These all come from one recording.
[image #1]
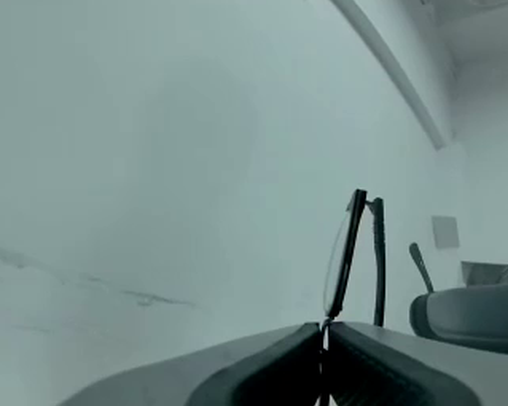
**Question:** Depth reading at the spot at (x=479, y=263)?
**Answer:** 988 millimetres.

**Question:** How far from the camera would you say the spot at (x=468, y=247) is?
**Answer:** 1030 millimetres.

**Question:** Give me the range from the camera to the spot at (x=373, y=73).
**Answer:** 857 millimetres.

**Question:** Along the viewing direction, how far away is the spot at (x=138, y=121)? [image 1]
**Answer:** 435 millimetres.

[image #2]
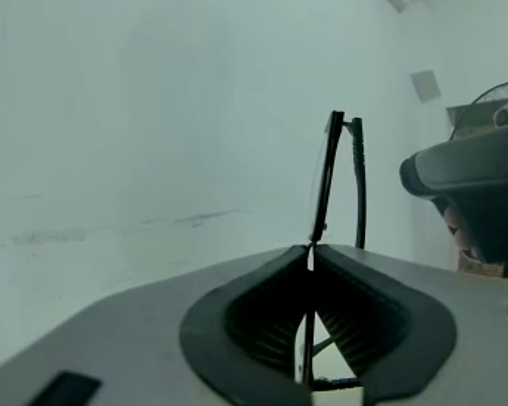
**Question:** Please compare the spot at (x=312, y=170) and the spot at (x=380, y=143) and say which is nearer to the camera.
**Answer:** The spot at (x=312, y=170).

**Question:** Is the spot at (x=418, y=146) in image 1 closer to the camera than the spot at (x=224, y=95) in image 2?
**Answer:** No.

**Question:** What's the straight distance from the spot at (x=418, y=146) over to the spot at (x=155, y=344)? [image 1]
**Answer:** 1381 millimetres.

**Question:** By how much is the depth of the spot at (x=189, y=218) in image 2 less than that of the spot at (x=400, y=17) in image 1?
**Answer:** 466 millimetres.

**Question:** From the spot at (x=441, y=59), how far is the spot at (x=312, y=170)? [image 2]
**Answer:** 1305 millimetres.

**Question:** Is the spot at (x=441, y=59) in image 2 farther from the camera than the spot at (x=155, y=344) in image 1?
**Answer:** Yes.

